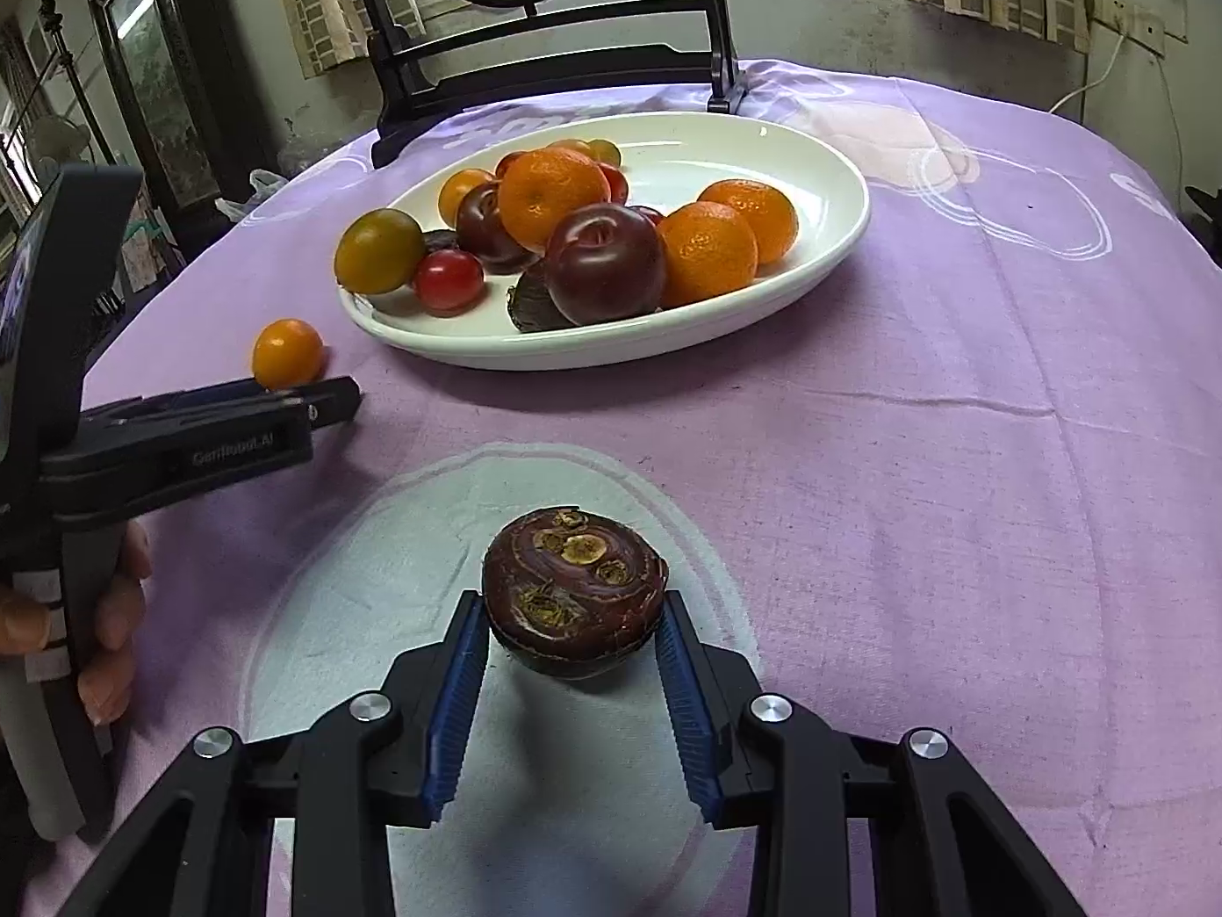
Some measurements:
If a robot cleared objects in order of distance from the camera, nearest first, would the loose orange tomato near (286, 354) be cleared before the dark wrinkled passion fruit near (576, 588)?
no
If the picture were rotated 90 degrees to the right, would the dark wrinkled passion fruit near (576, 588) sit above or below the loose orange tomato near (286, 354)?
below
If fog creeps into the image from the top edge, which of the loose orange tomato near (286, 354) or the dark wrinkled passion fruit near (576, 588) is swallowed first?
the loose orange tomato
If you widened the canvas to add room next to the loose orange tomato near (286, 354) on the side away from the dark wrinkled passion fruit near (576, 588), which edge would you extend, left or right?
left
